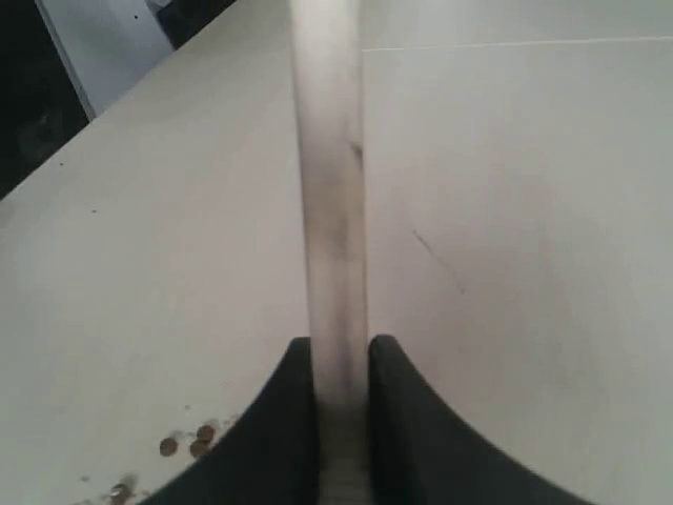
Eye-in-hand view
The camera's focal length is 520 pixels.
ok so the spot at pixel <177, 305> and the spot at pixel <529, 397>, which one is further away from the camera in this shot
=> the spot at pixel <177, 305>
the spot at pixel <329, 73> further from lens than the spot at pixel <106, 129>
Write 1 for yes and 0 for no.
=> 0
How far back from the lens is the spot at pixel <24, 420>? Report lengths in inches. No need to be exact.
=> 10 inches
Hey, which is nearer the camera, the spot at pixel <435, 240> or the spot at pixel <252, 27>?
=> the spot at pixel <435, 240>
